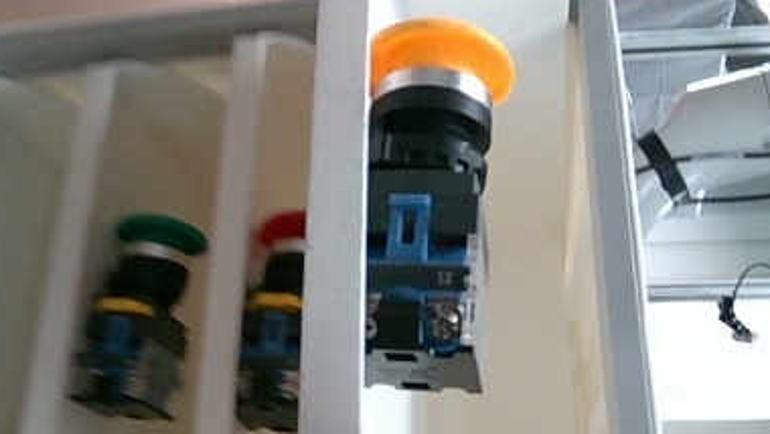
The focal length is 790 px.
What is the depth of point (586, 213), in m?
0.263
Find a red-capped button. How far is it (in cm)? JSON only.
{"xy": [274, 335], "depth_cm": 26.8}
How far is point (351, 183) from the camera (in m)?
0.164
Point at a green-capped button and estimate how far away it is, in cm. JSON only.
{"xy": [138, 323], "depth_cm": 29.6}
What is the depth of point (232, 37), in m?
0.315
